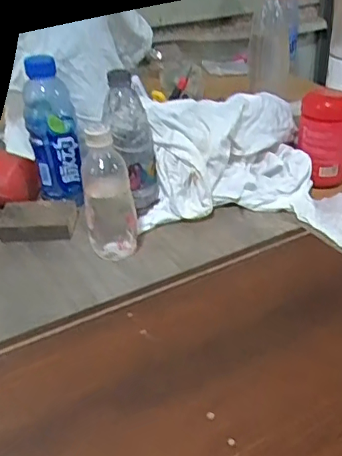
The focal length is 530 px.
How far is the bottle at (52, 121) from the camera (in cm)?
79.2
